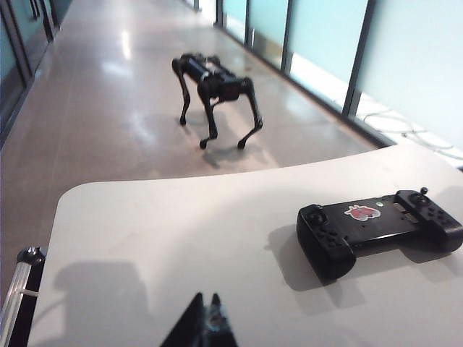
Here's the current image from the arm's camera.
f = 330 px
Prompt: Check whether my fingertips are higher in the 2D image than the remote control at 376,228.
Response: no

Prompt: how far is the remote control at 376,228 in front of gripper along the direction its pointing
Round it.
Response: 12 in

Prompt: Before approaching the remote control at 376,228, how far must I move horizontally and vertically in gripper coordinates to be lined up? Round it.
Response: right: 8 in / down: 8 in

